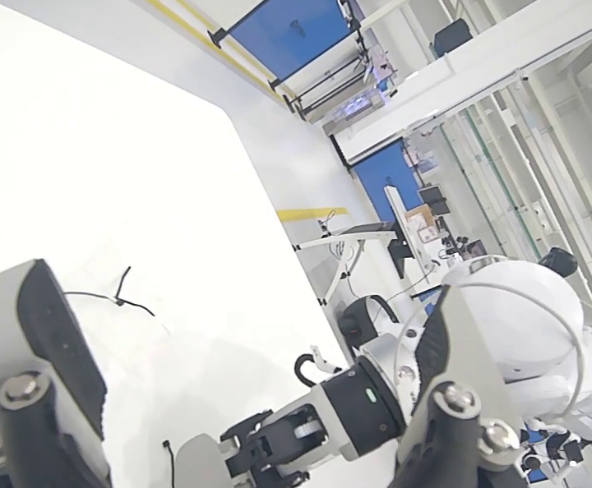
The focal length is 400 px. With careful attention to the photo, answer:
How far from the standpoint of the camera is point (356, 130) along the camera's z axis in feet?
17.602

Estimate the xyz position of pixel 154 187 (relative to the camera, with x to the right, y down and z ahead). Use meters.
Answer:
(-0.167, -0.068, 0.457)

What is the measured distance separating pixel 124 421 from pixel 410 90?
210.12 inches

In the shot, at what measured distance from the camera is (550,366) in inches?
9.68

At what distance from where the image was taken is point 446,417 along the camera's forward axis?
0.075 m

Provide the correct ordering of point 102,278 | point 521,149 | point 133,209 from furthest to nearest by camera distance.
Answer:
point 521,149 → point 133,209 → point 102,278

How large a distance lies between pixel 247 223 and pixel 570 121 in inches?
243.47

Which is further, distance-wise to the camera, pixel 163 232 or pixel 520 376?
pixel 163 232

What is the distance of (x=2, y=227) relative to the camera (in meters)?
0.255

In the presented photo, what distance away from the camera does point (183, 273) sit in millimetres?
429

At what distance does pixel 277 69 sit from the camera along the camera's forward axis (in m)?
4.171

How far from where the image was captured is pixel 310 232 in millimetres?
3299

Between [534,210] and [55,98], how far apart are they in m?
6.232

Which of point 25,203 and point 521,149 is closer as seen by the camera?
point 25,203

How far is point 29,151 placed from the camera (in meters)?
0.308

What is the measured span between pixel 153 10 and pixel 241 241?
257.6 cm

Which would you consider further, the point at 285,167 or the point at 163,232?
the point at 285,167

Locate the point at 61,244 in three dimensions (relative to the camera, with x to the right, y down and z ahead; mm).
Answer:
(-188, -1, 295)

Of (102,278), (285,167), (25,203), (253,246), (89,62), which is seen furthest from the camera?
(285,167)

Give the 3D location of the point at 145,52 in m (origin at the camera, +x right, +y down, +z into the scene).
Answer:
(-0.840, -1.078, 2.159)

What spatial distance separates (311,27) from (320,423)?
13.480 ft

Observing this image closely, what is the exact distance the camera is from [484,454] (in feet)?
0.247

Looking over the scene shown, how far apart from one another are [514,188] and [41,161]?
6.247m
